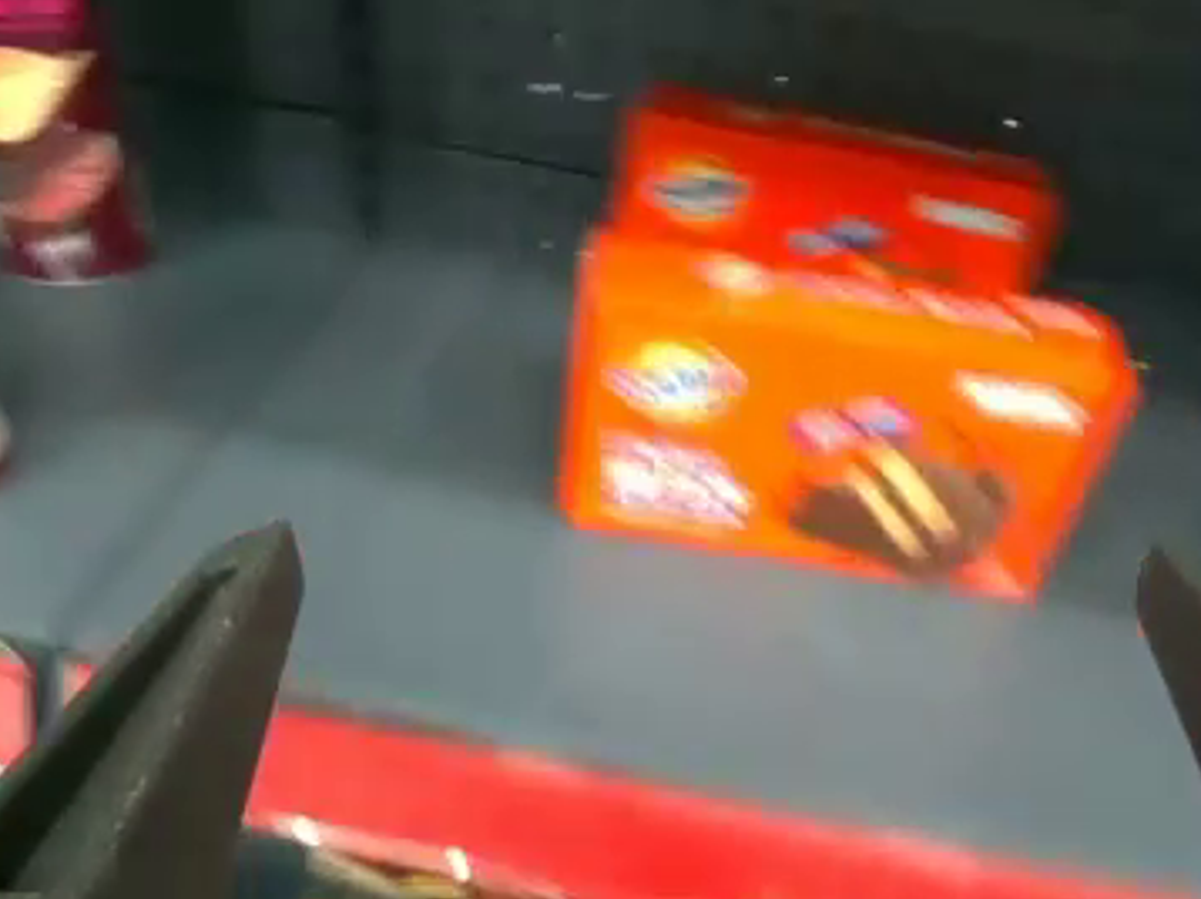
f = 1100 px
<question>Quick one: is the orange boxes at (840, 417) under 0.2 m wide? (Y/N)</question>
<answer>Y</answer>
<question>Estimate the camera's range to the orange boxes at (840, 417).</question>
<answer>33.9 cm or so.</answer>
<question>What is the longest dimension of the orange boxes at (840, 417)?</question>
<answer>Best guess, 16.5 cm.</answer>
